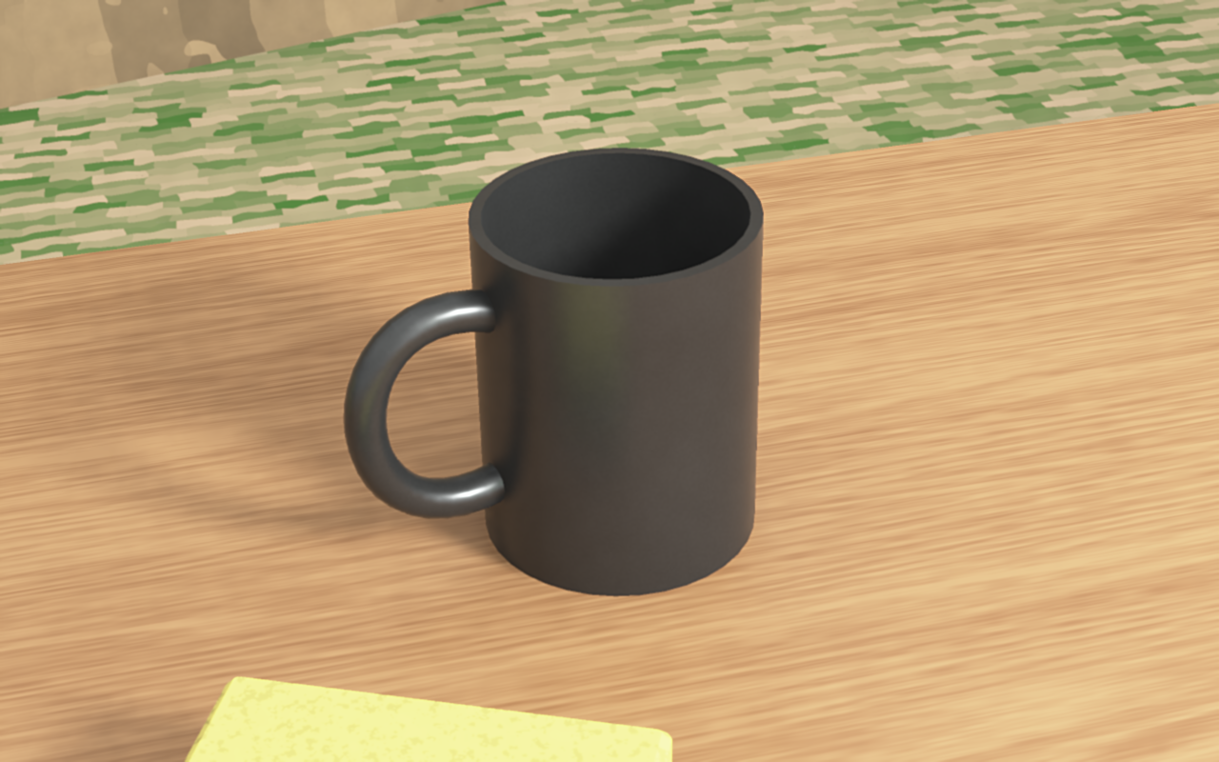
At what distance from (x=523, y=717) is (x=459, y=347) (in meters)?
0.195

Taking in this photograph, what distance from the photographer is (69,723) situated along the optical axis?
18.13 inches

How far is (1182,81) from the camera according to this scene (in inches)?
104.25

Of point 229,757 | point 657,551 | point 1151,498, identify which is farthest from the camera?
point 1151,498

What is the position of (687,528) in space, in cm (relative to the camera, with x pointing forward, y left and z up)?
(49.0, -1.9, -3.5)

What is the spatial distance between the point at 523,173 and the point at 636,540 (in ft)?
0.306

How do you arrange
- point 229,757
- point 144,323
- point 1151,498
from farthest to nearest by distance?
point 144,323
point 1151,498
point 229,757

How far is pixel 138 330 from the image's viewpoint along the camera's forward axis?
0.605m

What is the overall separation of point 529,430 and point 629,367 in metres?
0.032

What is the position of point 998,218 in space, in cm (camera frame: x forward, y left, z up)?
(65.7, -12.5, 5.2)

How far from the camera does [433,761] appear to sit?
408 mm

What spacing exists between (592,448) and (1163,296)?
0.224 metres

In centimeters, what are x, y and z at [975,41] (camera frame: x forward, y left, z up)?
(276.7, -49.6, 46.0)

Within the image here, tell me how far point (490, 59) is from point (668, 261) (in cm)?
226.3

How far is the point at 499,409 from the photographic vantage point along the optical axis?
48.4cm

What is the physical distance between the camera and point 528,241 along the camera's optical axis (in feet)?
1.668

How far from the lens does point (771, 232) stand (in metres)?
0.651

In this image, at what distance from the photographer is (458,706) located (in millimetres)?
422

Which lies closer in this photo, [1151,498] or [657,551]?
[657,551]

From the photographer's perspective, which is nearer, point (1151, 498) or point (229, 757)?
point (229, 757)

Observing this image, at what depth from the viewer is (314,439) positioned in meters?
0.556

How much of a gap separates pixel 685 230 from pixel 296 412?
0.128 m
